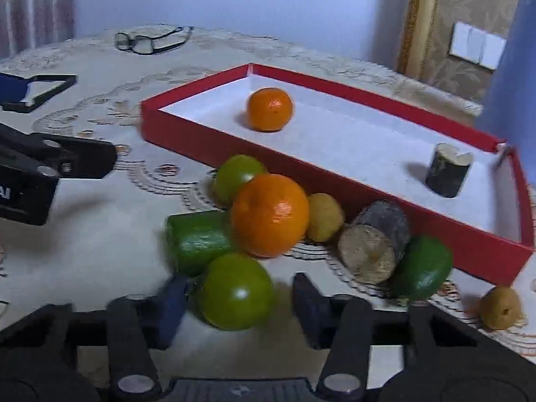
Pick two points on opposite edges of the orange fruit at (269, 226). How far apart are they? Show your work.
Physical span ≈ 4.4 cm
Endpoints: (269, 173), (269, 257)
Span in the image = 257 − 173 = 84 px
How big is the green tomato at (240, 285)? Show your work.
Physical span ≈ 3.3 cm
Endpoints: (221, 329), (253, 258)
Span in the image = √((253 − 221)² + (329 − 258)²) = 78 px
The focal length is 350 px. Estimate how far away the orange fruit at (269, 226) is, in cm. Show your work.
Depth = focal length × physical span ÷ span in the image = 350 × 4.4 ÷ 84 = 18.3 cm
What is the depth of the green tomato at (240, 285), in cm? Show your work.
Depth = focal length × physical span ÷ span in the image = 350 × 3.3 ÷ 78 = 14.8 cm
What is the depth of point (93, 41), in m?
0.657
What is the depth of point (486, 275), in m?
0.175
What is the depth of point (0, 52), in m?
0.978
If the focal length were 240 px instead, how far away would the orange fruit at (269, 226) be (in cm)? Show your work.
Depth = focal length × physical span ÷ span in the image = 240 × 4.4 ÷ 84 = 12.6 cm
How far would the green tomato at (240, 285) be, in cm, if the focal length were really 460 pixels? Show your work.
Depth = focal length × physical span ÷ span in the image = 460 × 3.3 ÷ 78 = 19.5 cm
